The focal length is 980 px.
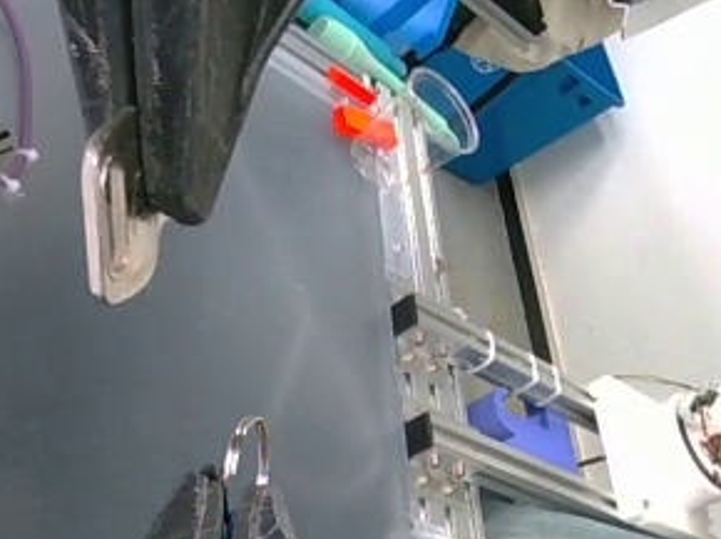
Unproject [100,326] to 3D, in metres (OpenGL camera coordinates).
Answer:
(-0.167, -0.037, -0.617)

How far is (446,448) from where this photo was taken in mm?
786

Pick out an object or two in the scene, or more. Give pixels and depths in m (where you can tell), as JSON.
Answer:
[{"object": "small metal ring", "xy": [249, 445]}, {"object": "key", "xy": [118, 242], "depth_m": 0.130}]

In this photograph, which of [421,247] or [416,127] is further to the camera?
[416,127]

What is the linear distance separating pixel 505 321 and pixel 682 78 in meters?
0.807

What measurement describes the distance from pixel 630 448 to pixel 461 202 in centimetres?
202.8

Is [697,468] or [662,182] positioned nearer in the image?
[697,468]

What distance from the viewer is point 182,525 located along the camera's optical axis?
0.115 meters

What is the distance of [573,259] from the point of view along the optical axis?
9.369ft

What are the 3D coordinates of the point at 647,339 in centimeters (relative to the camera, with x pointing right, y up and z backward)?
(73.1, -18.4, -257.7)

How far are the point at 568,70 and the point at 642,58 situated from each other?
325 millimetres

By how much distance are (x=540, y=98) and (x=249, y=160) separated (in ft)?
6.896

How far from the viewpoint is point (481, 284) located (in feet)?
9.180

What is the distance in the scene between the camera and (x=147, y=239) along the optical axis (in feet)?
0.451

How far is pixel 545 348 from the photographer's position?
2.810 meters

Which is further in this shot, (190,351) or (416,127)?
(416,127)

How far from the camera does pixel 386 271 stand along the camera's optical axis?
892 mm

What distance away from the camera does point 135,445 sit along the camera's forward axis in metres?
0.588
